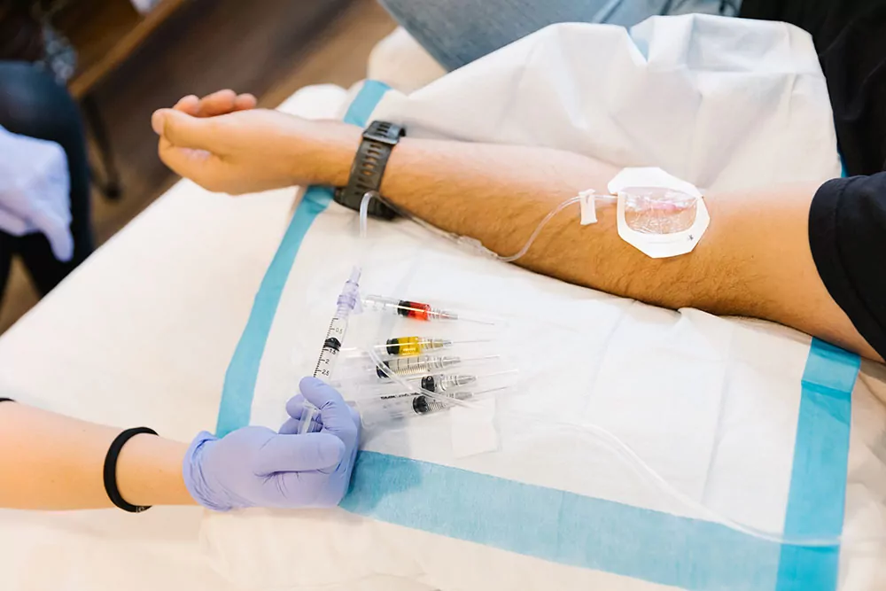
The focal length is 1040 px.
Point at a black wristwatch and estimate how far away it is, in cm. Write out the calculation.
Pixel: (370, 168)
Opposite edges: (358, 210), (384, 121)
Apparent size = √((384 − 358)² + (210 − 121)²) = 93 px
Physical size ≈ 7.7 cm
Depth = focal length × physical size ÷ apparent size = 1040 × 7.7 ÷ 93 = 86.1 cm
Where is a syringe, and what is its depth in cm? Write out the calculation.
Pixel: (332, 341)
Opposite edges: (302, 431), (357, 267)
Apparent size = √((357 − 302)² + (431 − 267)²) = 173 px
Physical size ≈ 13.0 cm
Depth = focal length × physical size ÷ apparent size = 1040 × 13.0 ÷ 173 = 78.2 cm
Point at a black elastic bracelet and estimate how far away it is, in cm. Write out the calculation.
Pixel: (113, 469)
Opposite edges: (117, 506), (127, 429)
Apparent size = √((127 − 117)² + (506 − 429)²) = 78 px
Physical size ≈ 5.9 cm
Depth = focal length × physical size ÷ apparent size = 1040 × 5.9 ÷ 78 = 78.7 cm
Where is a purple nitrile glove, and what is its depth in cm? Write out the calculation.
Pixel: (277, 461)
Opposite edges: (187, 486), (359, 436)
Apparent size = √((359 − 187)² + (486 − 436)²) = 179 px
Physical size ≈ 12.5 cm
Depth = focal length × physical size ÷ apparent size = 1040 × 12.5 ÷ 179 = 72.6 cm
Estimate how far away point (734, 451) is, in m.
0.685
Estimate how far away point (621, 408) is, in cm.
70.4
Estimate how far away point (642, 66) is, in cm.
83.7
